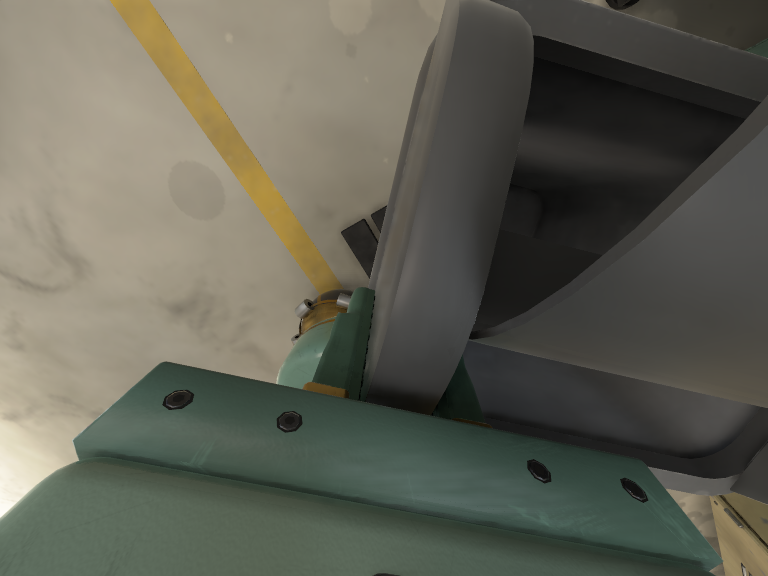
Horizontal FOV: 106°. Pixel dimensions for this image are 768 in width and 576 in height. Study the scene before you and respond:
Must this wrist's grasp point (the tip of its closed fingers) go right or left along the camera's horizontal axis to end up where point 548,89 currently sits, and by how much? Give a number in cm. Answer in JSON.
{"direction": "right", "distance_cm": 10.3}

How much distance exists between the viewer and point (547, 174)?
1.304 feet

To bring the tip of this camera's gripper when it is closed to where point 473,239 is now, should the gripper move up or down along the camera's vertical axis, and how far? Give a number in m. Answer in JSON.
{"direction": "up", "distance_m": 0.023}

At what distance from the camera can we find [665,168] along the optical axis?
0.27 metres

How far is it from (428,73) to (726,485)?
0.35 meters

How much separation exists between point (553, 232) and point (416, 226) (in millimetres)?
520

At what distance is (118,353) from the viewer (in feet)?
2.69

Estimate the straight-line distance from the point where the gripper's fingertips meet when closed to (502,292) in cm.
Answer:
6.2

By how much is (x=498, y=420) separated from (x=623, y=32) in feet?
0.76

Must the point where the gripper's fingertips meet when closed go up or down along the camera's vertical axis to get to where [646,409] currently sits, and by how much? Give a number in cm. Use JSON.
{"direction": "down", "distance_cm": 10.6}

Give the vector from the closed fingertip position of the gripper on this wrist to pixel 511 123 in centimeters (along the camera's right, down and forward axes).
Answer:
(2.4, -4.9, -8.7)

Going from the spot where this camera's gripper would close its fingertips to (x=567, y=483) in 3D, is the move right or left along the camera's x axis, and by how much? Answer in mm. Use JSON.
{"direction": "right", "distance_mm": 31}

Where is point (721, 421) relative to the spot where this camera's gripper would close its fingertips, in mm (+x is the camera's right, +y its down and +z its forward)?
(272, 97, 86)

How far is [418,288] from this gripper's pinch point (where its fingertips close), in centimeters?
8.7

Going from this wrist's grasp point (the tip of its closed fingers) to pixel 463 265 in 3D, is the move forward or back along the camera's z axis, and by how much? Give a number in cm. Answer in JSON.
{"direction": "back", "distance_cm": 8.7}

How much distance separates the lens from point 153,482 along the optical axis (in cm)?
4.1

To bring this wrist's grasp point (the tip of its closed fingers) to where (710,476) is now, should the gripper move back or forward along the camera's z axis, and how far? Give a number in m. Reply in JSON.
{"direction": "forward", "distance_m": 0.062}

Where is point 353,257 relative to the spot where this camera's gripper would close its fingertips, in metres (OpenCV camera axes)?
(-0.074, -0.081, 0.504)

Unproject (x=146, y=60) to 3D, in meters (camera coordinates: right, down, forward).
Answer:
(-0.427, -0.409, 0.522)

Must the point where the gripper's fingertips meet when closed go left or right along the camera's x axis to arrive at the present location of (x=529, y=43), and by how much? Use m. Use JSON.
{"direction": "right", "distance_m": 0.031}
